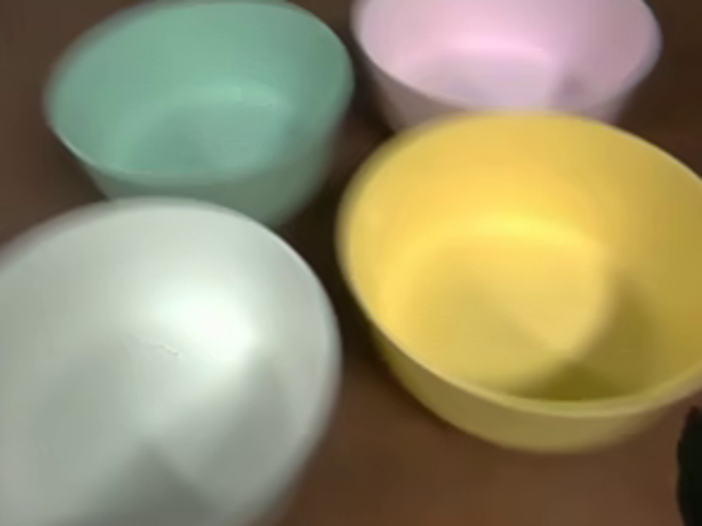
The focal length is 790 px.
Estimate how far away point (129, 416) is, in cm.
26.0
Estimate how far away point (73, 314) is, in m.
0.271
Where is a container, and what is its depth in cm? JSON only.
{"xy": [201, 90], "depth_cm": 37.9}
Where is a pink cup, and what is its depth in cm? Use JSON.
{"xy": [500, 27], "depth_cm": 38.1}
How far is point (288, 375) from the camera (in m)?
0.250
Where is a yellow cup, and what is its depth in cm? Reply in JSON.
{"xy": [548, 259], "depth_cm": 29.1}
